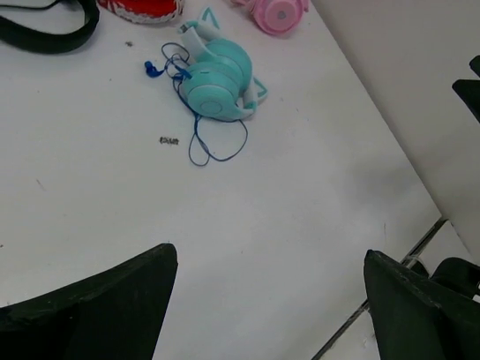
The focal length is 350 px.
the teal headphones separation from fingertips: 42 cm
